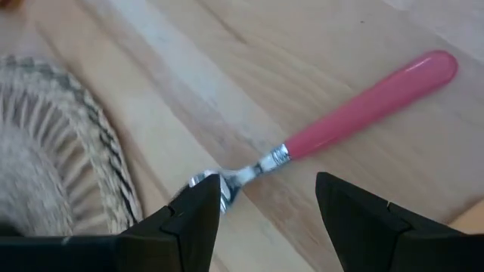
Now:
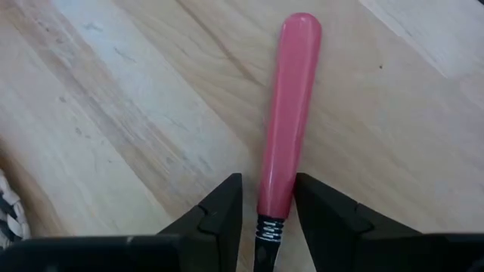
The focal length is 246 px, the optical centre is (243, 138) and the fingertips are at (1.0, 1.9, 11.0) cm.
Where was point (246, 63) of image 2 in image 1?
[237, 29]
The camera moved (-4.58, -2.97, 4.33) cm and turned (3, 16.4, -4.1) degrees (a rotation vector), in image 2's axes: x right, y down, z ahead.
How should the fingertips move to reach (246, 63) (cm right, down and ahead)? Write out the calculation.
Match in image 1: (237, 29)
Lens distortion: small
Without the rotation = (237, 29) rotated by (-3, -16.4, 4.1) degrees = (173, 37)
Shift in x = 173 - 246 = -73 px
Pixels from centre = 173 - 243 = -70 px
Depth = (focal length * move right - pixels from centre * move ahead) / shift = (246 * (-4.58) - (-70) * 4.33) / (-73) = (-1126.68 - (-303.1)) / (-73) = -823.58 / (-73) = 11.3 cm
Right of the camera = (x - centre x) * depth / focal length = (246 - 243) * 11.3 / 246 = 0.1 cm
Down from the camera = (y - centre y) * depth / focal length = (63 - 138) * 11.3 / 246 = -3.4 cm
Offset = (right, down, depth) - fingertips = (0.1, -3.4, 11.3) - (1.0, 1.9, 11.0) = (-0.9, -5.3, 0.3) cm
Would the fingertips close on that exact spot? no
